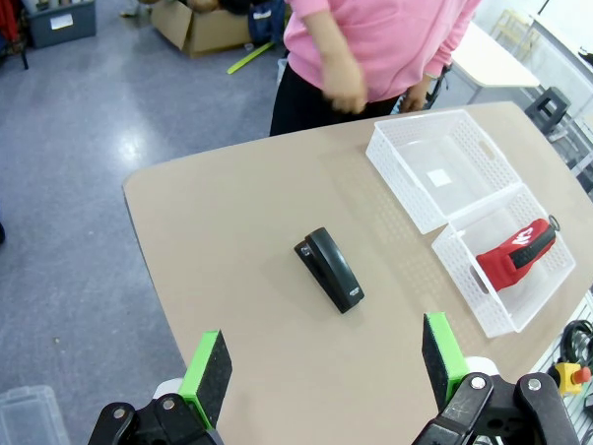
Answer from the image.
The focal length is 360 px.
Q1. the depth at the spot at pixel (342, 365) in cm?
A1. 44.6 centimetres

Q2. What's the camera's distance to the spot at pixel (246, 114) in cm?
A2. 193.4 centimetres

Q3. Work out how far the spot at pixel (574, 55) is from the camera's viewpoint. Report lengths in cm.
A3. 208.2 centimetres

